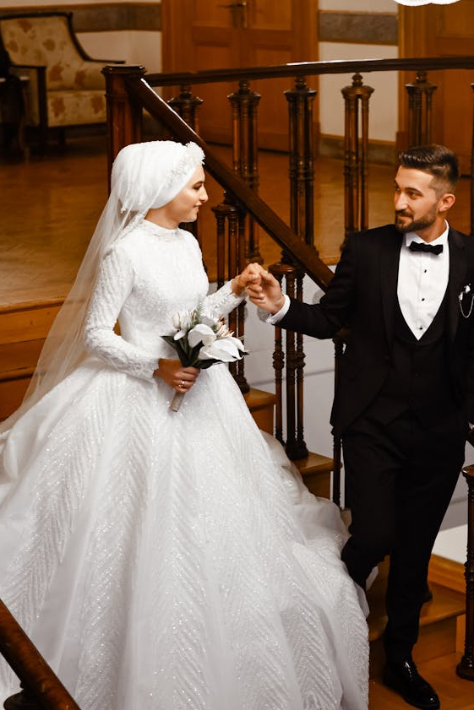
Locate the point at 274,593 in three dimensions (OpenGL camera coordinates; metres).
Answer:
(0.10, -0.63, -3.18)

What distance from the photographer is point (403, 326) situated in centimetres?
330

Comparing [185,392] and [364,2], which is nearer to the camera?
[185,392]

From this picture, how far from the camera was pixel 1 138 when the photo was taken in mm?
10584

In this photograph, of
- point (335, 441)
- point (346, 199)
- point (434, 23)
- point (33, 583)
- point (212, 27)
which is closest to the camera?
point (33, 583)

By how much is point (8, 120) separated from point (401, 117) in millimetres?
3461

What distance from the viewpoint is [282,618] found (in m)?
3.19

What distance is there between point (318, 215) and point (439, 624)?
3.89 meters

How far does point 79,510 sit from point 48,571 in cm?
18

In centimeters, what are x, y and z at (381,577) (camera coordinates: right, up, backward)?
(48, -74, -401)

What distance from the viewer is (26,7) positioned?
1048 centimetres

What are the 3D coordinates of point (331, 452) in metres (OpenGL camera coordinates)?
(0.49, -0.50, -6.21)

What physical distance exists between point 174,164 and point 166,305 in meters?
0.38

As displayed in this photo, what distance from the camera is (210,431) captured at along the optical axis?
3283 mm

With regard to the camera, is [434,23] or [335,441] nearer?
[335,441]

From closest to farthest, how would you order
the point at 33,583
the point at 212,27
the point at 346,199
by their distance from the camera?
1. the point at 33,583
2. the point at 346,199
3. the point at 212,27

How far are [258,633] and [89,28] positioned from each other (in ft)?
28.7

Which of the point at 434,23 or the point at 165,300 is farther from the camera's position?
the point at 434,23

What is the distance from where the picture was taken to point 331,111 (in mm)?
9502

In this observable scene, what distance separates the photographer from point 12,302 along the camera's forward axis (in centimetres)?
495

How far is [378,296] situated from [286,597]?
2.79 feet

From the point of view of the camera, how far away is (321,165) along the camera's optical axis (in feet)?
31.1

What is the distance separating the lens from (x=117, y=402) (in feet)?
10.7
